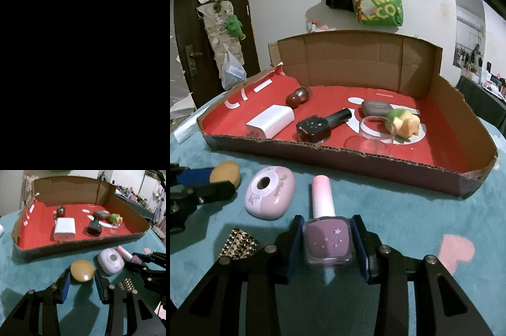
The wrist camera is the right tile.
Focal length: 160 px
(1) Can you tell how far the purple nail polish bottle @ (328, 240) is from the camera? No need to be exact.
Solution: 97 mm
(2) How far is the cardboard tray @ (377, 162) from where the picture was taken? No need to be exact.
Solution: 123 mm
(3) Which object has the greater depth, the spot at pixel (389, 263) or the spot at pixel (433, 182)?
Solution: the spot at pixel (433, 182)
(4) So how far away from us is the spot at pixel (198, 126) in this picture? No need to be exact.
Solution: 158 mm
